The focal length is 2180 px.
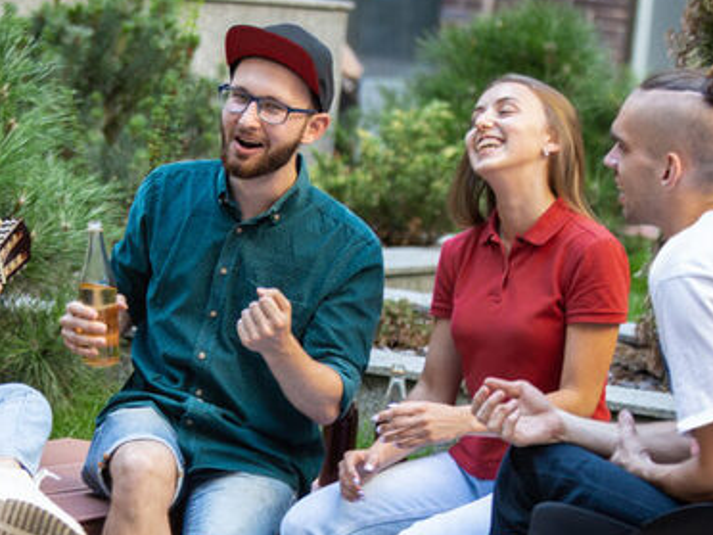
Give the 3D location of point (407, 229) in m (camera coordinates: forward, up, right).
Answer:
(10.21, 0.18, 0.24)

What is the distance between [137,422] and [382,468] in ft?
1.69

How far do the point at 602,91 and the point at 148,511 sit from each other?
8.00 m

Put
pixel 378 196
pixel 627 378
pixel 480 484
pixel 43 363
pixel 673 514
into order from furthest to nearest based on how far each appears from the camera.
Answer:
pixel 378 196 > pixel 627 378 > pixel 43 363 > pixel 480 484 > pixel 673 514

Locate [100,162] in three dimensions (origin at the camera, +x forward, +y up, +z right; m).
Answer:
(8.02, 0.39, -0.94)

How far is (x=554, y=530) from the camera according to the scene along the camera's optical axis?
3.88 m

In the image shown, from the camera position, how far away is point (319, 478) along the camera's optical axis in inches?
190

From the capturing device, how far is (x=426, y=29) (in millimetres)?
16624

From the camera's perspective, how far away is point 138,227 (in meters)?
4.75

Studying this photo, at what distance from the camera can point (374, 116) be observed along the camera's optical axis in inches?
457

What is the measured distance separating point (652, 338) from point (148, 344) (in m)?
3.32

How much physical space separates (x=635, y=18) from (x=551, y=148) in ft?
37.8

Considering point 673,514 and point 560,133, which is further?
point 560,133

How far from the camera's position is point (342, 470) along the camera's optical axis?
4395mm

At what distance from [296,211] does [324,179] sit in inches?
208

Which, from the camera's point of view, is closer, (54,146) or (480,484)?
(480,484)

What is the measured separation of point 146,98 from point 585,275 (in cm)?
449

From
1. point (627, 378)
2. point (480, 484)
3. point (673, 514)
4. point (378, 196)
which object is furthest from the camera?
point (378, 196)

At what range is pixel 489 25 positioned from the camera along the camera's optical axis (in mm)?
12232

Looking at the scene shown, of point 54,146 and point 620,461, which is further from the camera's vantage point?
point 54,146

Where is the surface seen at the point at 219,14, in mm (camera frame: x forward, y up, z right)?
(10933, 1261, -685)

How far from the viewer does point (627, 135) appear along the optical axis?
13.3ft

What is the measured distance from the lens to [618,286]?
14.4ft
